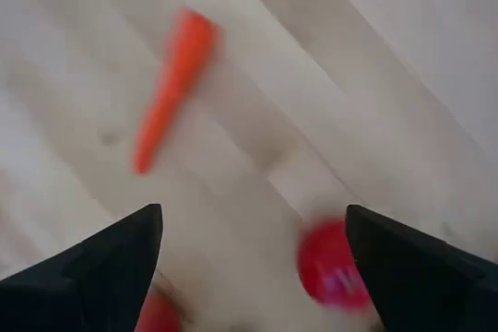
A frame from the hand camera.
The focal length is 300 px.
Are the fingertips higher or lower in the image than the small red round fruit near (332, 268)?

Higher

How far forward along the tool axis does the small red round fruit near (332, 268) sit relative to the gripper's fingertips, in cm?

7.4 cm

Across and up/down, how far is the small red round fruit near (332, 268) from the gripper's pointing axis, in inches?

2.4 in to the right, 3.3 in down

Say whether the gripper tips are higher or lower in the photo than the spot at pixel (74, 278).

Higher

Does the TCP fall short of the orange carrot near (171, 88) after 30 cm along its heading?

Nope

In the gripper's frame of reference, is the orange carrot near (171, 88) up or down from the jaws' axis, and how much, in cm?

3.0 cm up

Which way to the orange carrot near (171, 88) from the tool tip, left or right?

Left

